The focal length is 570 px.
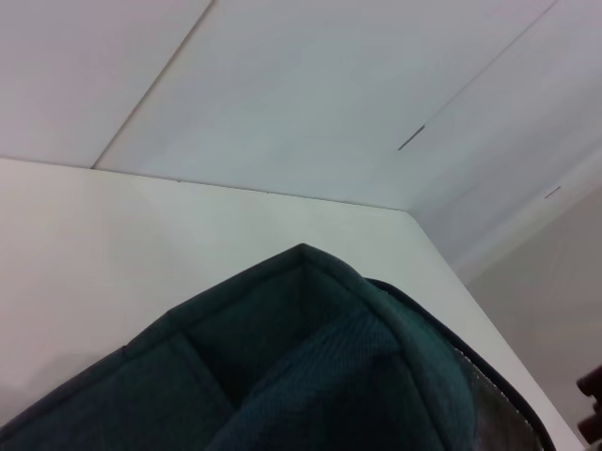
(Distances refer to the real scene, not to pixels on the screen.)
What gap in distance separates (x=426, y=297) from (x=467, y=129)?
0.758 feet

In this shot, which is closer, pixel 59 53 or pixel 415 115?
pixel 59 53

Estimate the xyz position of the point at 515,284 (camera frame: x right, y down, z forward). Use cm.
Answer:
(61.5, 15.7, 160.9)

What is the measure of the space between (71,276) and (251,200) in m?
0.256

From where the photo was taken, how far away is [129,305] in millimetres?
397

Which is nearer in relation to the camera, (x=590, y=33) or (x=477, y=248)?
(x=590, y=33)

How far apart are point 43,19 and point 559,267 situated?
1.506 m

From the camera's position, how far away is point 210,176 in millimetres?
554

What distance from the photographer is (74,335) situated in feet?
1.154

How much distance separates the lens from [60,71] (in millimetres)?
366

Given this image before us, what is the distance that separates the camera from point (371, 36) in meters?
0.493

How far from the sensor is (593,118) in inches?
38.70

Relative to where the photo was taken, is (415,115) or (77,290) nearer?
(77,290)

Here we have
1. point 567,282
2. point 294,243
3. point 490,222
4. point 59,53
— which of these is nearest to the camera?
point 59,53

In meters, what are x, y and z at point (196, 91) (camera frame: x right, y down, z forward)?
(-0.076, -0.106, 0.444)

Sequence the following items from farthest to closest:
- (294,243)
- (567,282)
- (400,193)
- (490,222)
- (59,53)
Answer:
(567,282) → (490,222) → (400,193) → (294,243) → (59,53)

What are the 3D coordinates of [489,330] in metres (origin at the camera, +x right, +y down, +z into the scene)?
(0.287, 0.151, 0.852)

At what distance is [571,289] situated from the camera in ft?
5.048

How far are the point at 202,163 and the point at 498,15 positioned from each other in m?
0.322

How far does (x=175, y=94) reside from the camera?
0.435 m

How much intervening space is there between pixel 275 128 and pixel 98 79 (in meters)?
0.190

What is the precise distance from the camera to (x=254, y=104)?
49.3 centimetres

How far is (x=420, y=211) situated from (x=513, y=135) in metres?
0.185
